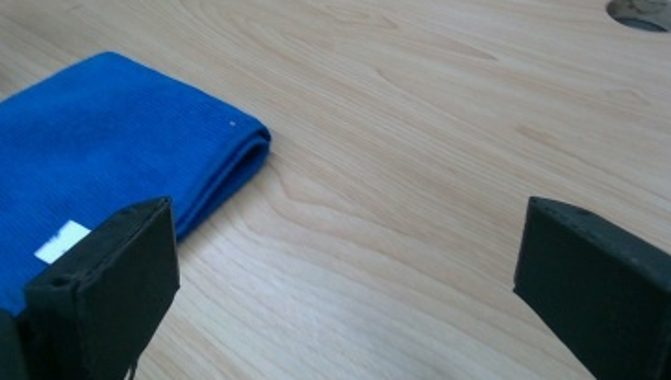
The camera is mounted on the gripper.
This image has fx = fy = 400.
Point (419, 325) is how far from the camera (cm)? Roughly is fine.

It's about 16 centimetres away.

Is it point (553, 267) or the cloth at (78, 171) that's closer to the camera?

Looks like point (553, 267).

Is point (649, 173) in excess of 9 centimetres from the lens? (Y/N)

Y

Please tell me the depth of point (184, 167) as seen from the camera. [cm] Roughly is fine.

Close to 19 centimetres.

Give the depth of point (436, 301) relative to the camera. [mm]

The camera is 163 millimetres from point (436, 301).

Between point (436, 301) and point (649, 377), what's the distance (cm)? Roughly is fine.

The distance is about 10 centimetres.

